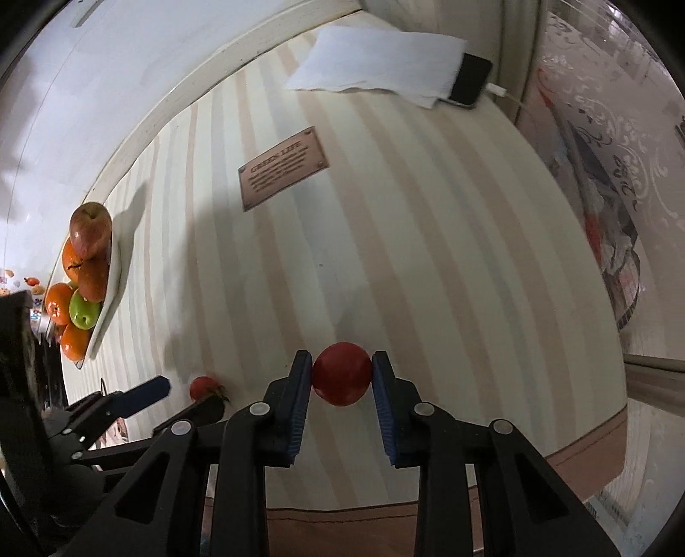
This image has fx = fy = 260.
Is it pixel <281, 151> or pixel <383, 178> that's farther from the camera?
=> pixel <281, 151>
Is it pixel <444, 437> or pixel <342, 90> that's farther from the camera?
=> pixel <342, 90>
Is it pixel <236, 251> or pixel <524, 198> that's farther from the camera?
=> pixel <236, 251>
